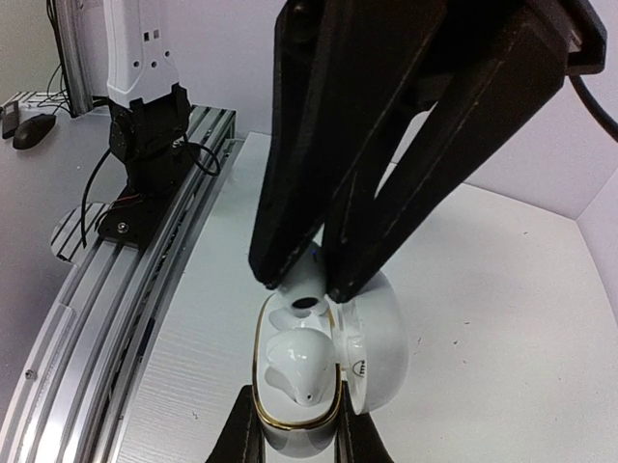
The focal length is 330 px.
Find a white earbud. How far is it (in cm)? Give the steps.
Position in the image: (301, 356)
Endpoints: (268, 364), (334, 369)
Apparent size = √((334 − 268)² + (369 − 364)²) = 66 px
Actual size ≈ 1.6 cm
Depth = focal length × actual size ÷ apparent size = 330 × 1.6 ÷ 66 = 8.0 cm
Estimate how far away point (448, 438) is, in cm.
26.9
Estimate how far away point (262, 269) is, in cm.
7.0
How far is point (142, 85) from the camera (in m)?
0.27
